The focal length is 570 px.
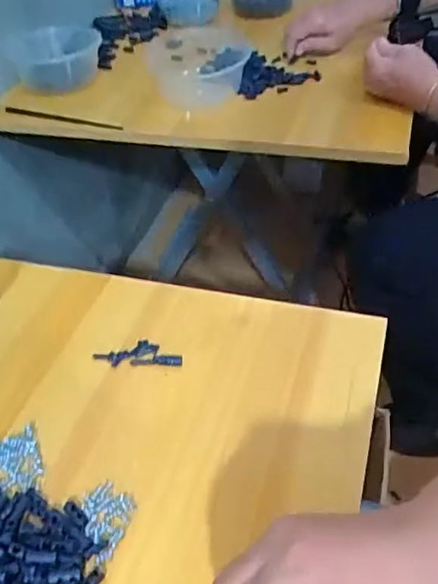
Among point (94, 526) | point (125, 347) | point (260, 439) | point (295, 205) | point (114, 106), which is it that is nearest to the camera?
point (94, 526)

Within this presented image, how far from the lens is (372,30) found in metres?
0.855

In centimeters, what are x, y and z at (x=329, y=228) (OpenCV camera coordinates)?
(22.5, -12.9, 119.0)

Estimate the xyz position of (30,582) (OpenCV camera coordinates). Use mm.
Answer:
(-106, 162, 303)

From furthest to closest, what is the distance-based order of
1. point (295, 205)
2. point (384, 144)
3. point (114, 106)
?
point (295, 205), point (114, 106), point (384, 144)

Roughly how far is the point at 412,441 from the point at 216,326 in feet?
1.834

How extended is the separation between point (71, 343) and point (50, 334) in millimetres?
23

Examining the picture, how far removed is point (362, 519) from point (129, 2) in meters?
0.987

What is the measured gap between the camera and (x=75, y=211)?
3.610 feet

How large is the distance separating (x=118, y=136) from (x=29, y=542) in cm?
53.2

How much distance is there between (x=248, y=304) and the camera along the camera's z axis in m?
0.487

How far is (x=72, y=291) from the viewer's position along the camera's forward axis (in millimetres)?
508

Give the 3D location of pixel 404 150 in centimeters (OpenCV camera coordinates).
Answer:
(21.1, -16.0, 67.2)

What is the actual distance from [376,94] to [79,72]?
39.6 centimetres

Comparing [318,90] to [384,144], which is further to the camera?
[318,90]

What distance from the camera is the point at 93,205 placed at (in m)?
1.105

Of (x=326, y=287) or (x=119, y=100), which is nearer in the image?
(x=119, y=100)

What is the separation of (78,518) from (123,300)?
20.8 cm

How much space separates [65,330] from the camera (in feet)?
1.539

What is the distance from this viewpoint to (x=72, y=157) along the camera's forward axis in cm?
101.0

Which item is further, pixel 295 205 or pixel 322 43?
pixel 295 205

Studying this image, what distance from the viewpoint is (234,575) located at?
22.8 centimetres

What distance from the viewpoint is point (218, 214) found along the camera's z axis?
3.869 feet
